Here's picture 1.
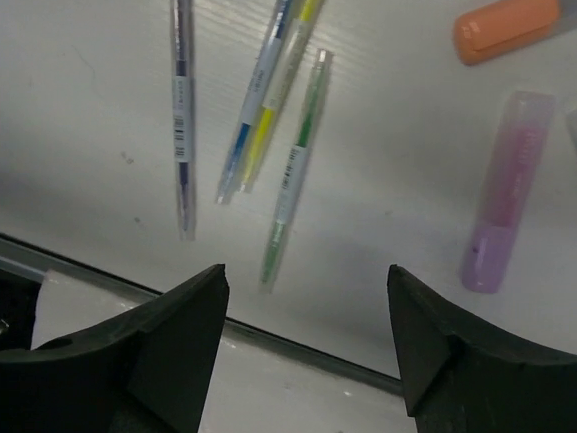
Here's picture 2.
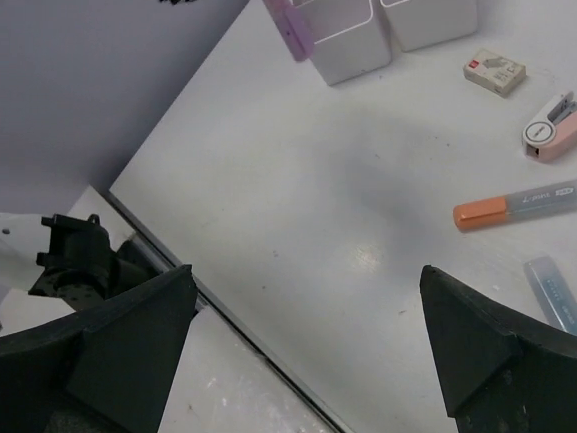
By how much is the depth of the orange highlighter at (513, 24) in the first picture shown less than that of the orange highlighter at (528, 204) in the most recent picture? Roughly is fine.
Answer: 146 millimeters
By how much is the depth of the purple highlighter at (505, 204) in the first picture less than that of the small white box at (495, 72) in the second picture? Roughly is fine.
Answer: 175 millimeters
